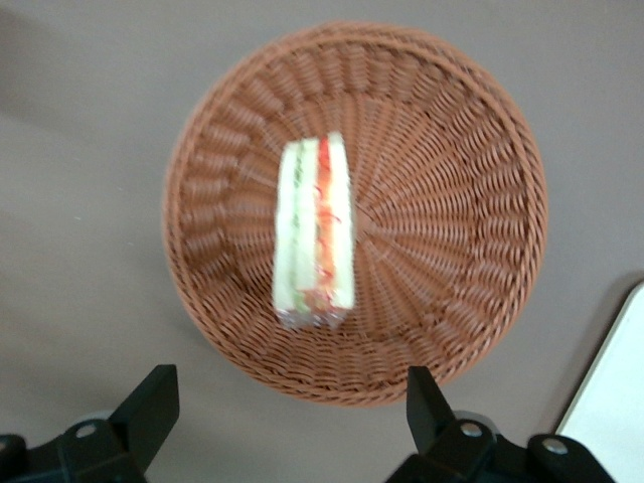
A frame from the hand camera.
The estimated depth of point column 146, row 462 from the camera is 122 mm.
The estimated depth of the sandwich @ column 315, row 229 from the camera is 249 mm.
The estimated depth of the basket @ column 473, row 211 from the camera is 336 mm.
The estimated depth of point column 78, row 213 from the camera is 353 mm.
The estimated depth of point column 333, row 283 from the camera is 234 mm.
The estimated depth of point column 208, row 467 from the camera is 382 mm.
